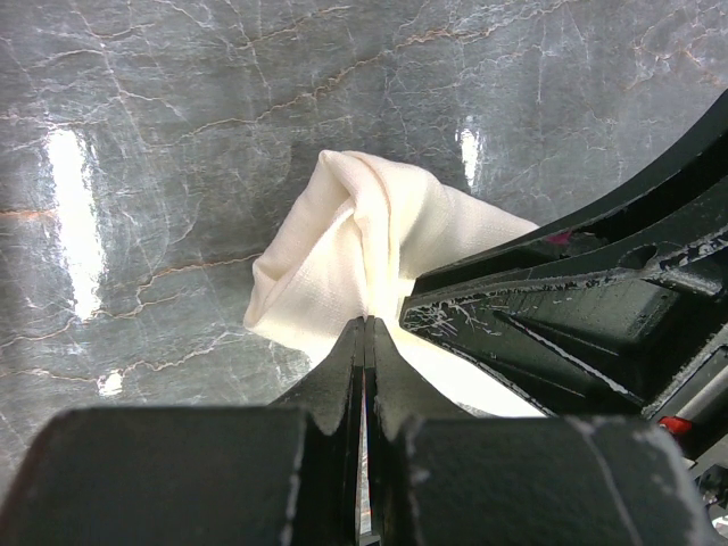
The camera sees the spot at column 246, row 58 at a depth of 15.6 centimetres.
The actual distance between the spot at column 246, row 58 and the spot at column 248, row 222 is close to 5.8 centimetres.
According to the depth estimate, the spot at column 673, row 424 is 12.8 centimetres from the camera.
